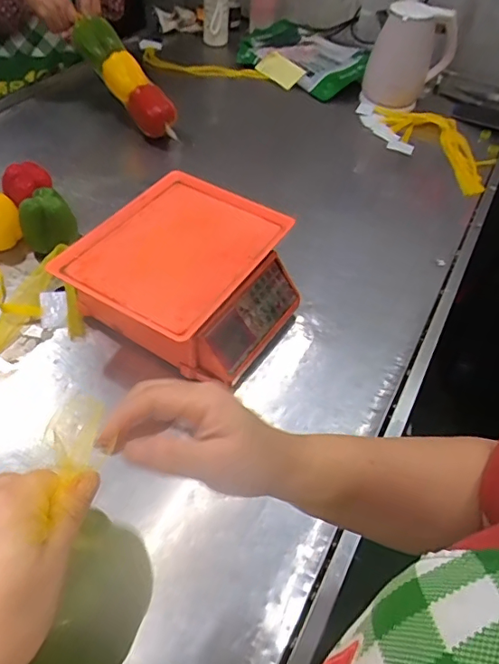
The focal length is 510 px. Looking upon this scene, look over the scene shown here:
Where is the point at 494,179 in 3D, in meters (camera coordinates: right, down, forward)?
(0.584, -0.364, 1.206)

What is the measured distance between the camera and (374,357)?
0.78 meters

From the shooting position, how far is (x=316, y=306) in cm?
83.8

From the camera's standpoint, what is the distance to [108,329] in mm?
780

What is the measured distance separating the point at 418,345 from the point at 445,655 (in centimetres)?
59.9

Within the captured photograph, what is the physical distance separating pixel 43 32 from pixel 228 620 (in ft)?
4.26

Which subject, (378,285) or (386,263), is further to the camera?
(386,263)

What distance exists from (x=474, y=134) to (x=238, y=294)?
82.2cm

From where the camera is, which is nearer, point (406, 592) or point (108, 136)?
point (406, 592)

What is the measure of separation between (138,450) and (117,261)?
1.510 feet

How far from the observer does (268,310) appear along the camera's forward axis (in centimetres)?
76.7

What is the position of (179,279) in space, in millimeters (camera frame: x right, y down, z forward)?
(-97, -73, 707)

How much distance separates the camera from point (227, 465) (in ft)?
1.05

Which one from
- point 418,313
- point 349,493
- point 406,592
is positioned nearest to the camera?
point 406,592

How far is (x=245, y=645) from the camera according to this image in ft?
1.76

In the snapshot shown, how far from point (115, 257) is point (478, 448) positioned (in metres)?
0.53

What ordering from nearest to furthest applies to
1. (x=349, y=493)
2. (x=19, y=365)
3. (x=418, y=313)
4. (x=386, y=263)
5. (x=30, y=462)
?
1. (x=349, y=493)
2. (x=30, y=462)
3. (x=19, y=365)
4. (x=418, y=313)
5. (x=386, y=263)

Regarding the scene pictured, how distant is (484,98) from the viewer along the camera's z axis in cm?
123.7

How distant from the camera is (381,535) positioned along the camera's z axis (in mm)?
400

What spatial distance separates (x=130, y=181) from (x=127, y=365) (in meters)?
0.51

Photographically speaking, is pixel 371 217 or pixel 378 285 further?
pixel 371 217

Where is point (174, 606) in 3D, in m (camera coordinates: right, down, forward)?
(-0.080, 0.297, 0.550)

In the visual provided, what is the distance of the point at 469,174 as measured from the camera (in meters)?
1.06
